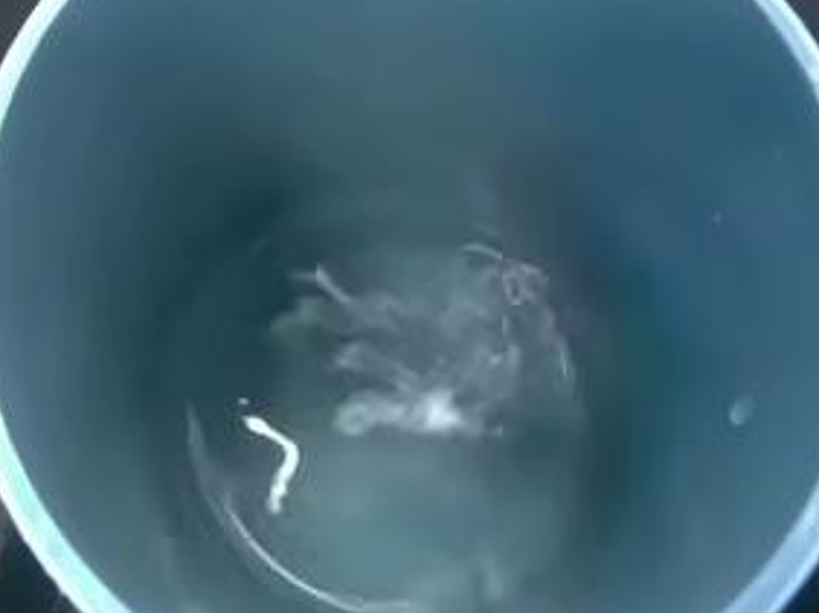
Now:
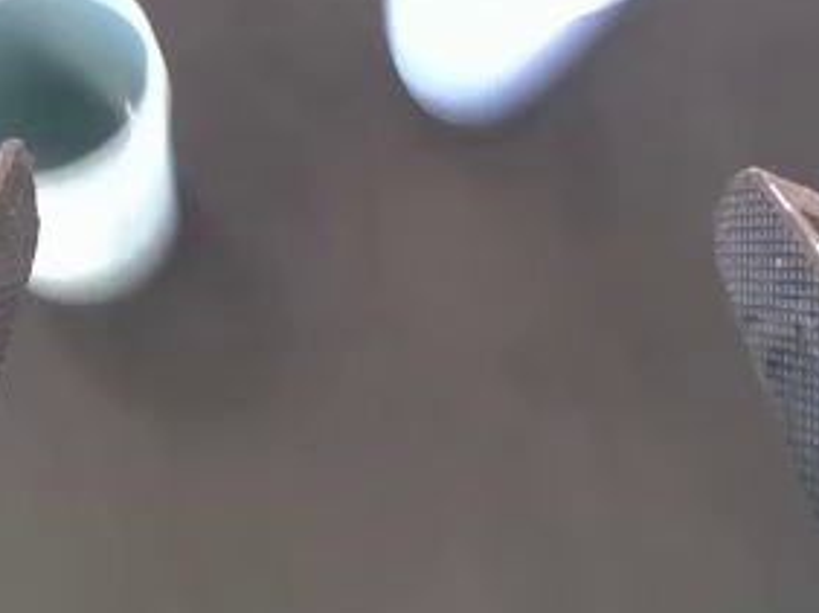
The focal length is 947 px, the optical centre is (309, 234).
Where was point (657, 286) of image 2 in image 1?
out of view
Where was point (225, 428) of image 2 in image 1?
out of view
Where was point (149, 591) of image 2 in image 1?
out of view
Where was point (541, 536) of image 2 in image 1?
out of view
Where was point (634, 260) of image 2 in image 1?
out of view
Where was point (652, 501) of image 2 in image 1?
out of view
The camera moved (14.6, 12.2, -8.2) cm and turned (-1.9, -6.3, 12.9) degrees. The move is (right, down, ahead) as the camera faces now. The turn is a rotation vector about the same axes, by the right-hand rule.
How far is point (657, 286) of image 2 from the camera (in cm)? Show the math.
Same point in image 1: out of view, so can't triangulate
Depth ~ 36.0 cm
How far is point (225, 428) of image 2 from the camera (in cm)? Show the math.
Same point in image 1: out of view, so can't triangulate
Depth ~ 32.7 cm
